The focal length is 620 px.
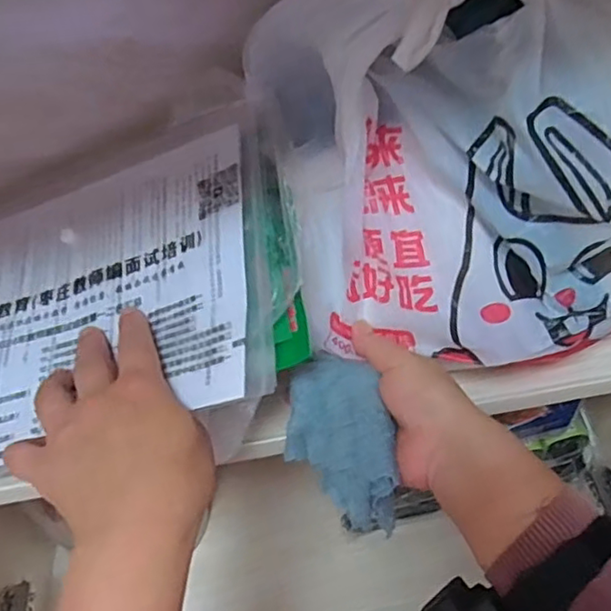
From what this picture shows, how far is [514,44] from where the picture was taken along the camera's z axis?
31.8 cm

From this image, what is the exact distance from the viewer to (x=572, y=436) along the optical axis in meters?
0.674

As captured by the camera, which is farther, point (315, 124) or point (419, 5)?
point (315, 124)

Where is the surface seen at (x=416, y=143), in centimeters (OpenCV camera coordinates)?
(7.0, -10.1, 38.3)

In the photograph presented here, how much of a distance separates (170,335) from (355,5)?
8.69 inches

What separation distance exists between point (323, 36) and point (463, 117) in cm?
9.2

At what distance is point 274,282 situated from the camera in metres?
0.390

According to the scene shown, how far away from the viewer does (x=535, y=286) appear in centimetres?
39.8

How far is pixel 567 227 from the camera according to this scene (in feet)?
1.214

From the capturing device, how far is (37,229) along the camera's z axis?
498 mm

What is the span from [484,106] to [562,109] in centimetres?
4.6

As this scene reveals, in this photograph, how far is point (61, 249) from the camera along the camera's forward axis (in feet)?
1.578

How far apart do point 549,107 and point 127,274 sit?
11.57 inches

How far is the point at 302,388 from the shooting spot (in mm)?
417

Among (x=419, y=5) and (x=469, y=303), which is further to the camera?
(x=469, y=303)

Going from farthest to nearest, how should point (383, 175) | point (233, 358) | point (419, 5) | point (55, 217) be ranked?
1. point (55, 217)
2. point (383, 175)
3. point (233, 358)
4. point (419, 5)

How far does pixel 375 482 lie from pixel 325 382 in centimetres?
7.4

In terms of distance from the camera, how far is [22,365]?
450 mm

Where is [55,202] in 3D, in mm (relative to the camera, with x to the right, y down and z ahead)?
(-192, -79, 504)

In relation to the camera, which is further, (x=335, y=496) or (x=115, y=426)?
(x=335, y=496)

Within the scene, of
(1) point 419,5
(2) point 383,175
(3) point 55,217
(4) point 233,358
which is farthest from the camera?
(3) point 55,217

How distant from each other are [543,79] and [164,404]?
269 mm

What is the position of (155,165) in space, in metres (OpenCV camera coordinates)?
(-0.108, -0.103, 0.473)
